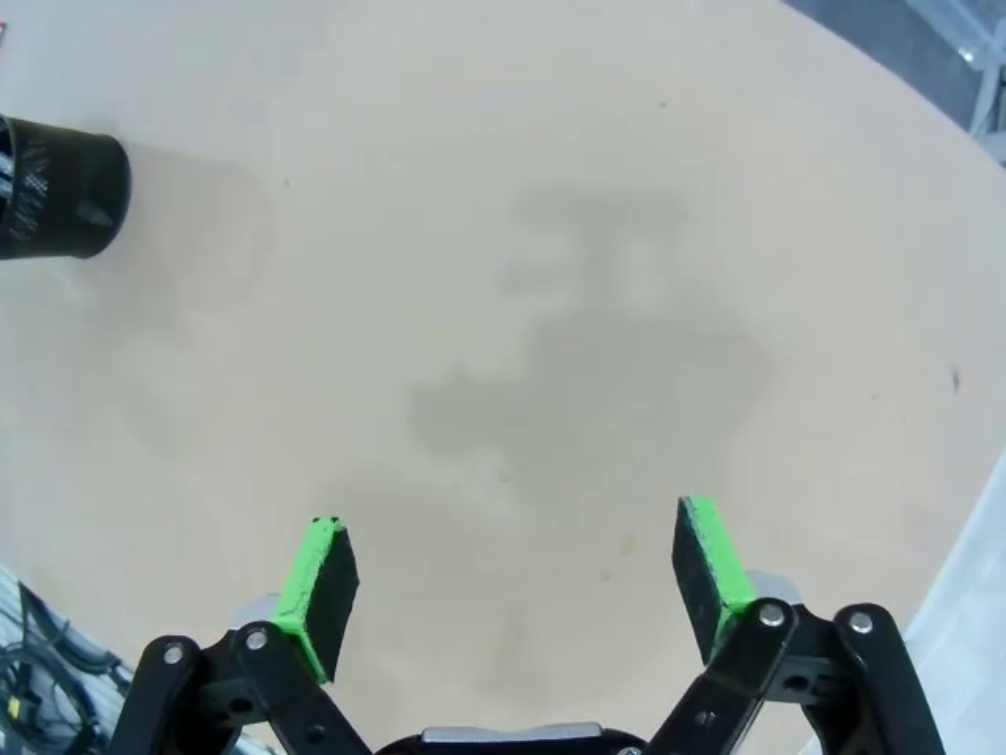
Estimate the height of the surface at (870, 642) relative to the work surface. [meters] 0.210
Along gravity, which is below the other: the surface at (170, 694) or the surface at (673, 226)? surface at (673, 226)
